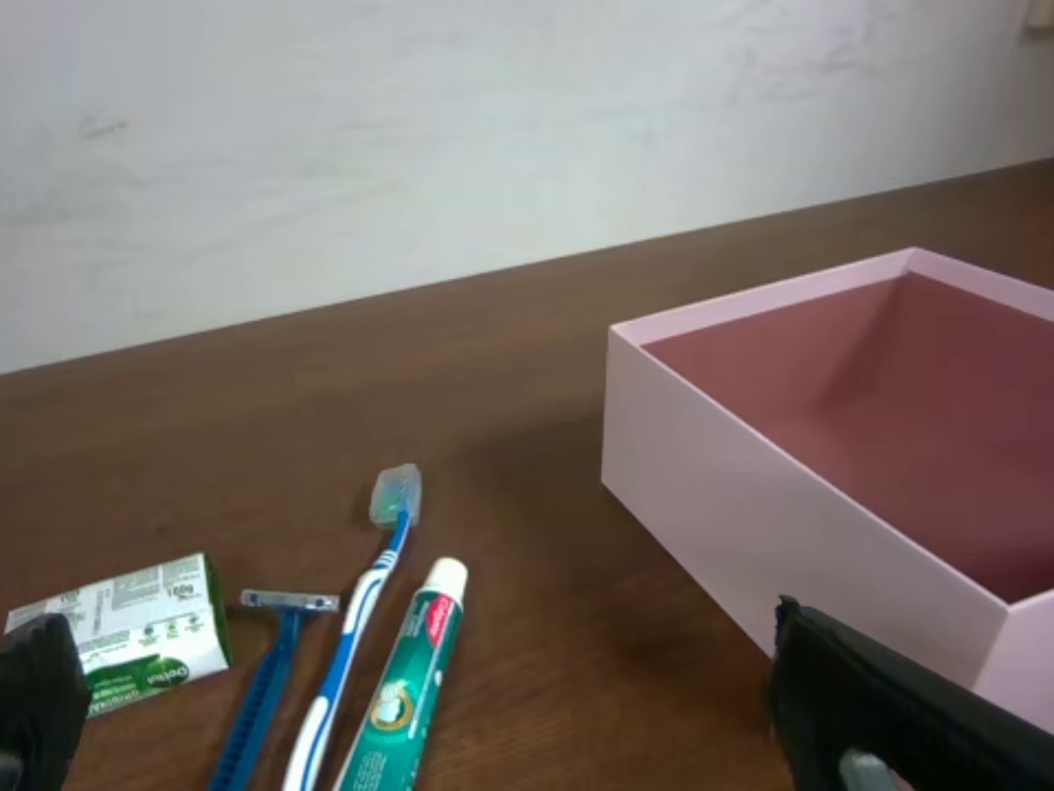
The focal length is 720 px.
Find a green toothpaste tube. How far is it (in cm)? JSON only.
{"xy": [383, 759], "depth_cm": 24.4}
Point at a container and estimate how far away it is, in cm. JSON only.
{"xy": [866, 460], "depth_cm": 37.9}
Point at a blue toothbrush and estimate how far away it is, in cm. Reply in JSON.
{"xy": [398, 482], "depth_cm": 37.9}
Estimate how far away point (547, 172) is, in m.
0.628
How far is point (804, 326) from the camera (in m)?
0.375
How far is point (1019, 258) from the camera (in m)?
0.579
